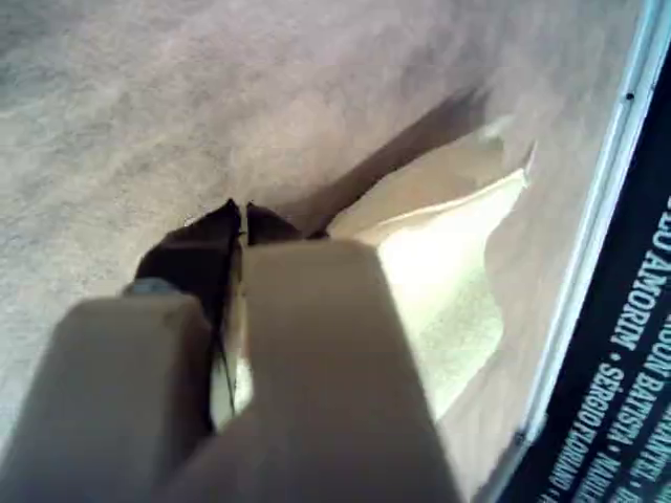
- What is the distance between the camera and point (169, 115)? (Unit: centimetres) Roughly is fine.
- 11 centimetres
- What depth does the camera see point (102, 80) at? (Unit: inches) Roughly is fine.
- 4 inches
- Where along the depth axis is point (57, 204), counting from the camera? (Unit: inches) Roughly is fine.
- 4 inches
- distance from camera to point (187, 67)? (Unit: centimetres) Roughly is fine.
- 11 centimetres
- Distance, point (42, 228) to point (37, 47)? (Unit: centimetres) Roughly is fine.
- 3 centimetres
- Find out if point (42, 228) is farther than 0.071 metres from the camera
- Yes
